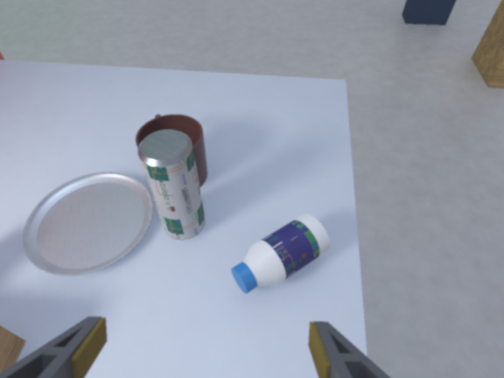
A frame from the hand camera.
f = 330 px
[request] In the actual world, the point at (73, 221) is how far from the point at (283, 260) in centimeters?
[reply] 27.5
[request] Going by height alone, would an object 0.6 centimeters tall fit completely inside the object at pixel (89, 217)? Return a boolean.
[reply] True
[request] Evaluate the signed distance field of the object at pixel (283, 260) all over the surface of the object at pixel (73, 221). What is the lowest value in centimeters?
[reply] 12.0
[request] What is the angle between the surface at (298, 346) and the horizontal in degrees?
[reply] 0
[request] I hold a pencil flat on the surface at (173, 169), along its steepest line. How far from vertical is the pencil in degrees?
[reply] 1
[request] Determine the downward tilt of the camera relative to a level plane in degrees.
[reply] 49
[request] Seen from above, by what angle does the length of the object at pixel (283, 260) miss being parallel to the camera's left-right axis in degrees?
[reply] 35
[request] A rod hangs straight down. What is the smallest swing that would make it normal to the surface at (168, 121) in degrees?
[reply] 89
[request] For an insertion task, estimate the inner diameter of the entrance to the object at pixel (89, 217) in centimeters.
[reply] 15.8
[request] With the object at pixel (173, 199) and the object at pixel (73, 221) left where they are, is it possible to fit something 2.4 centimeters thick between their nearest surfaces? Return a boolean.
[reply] False
